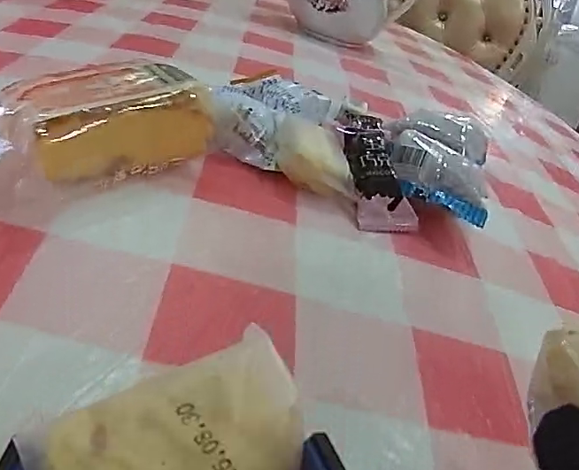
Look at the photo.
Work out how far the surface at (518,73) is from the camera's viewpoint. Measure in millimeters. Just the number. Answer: 1340
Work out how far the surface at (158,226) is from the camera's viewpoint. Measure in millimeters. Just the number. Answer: 248
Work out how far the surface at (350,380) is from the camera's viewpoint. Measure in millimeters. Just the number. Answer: 205
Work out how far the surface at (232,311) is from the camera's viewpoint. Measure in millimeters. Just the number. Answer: 216
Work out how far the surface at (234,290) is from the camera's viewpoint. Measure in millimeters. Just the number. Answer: 227
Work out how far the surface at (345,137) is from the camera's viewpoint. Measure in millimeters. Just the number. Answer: 341
